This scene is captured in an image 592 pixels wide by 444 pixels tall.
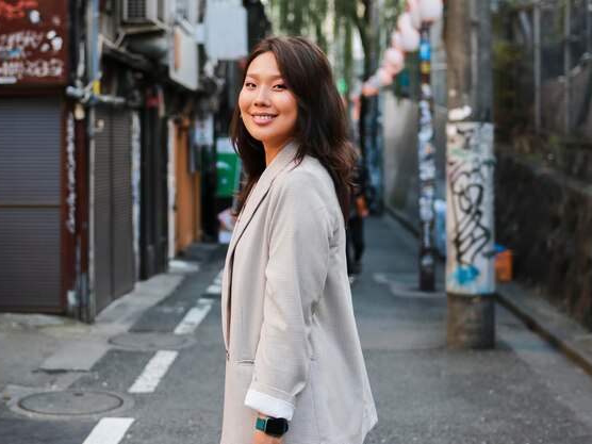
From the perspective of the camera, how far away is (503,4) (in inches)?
744

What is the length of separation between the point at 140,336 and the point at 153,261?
513 centimetres

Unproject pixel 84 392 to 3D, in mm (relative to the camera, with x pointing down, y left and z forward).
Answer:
(1223, 1517, 7725)

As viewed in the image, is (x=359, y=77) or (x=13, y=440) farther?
(x=359, y=77)

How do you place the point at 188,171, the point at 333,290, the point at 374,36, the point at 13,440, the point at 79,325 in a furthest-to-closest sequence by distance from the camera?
the point at 374,36, the point at 188,171, the point at 79,325, the point at 13,440, the point at 333,290

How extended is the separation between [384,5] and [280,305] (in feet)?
92.2

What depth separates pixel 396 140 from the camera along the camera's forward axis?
36907mm

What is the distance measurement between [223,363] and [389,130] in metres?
31.7

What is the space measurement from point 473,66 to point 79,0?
12.6 ft

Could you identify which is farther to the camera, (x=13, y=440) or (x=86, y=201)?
(x=86, y=201)

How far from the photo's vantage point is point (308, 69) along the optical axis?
9.61 ft

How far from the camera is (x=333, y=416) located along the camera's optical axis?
9.44 ft

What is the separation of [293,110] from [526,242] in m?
12.2

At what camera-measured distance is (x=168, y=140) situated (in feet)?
55.5

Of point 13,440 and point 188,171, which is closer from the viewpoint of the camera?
point 13,440

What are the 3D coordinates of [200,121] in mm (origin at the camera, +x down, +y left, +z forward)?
(-1899, 1808, 20438)

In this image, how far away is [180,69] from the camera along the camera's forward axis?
16.0 metres

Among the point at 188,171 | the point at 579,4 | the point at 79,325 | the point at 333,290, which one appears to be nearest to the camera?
the point at 333,290

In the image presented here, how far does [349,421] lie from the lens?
293 centimetres

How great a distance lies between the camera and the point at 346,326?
2.93 m

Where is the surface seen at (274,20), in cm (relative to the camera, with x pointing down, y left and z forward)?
(-607, 66, 3250)

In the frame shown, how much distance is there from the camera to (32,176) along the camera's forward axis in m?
10.6

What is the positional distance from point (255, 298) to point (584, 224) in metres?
9.25
